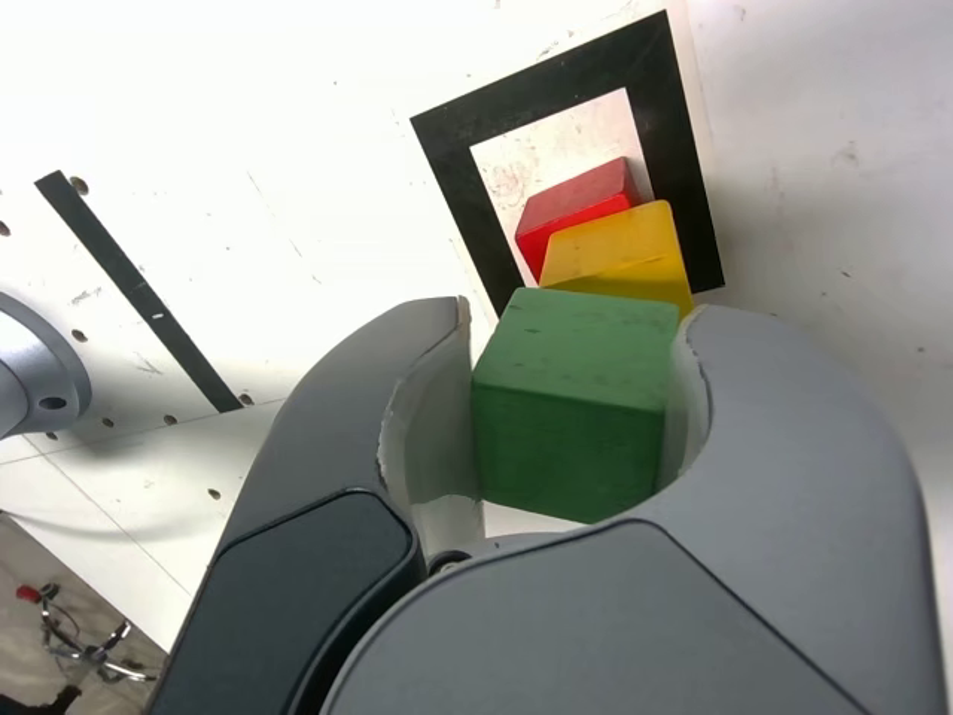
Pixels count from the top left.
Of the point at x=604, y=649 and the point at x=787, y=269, the point at x=787, y=269 is lower.
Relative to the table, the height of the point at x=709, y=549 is 0.19 m.
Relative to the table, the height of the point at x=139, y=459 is 0.00 m.
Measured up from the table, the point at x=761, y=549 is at 0.19 m.
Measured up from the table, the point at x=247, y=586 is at 0.20 m.
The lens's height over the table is 0.23 m.
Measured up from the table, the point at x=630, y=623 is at 0.20 m.
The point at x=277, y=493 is 0.18 m above the table.
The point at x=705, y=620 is 0.20 m above the table.
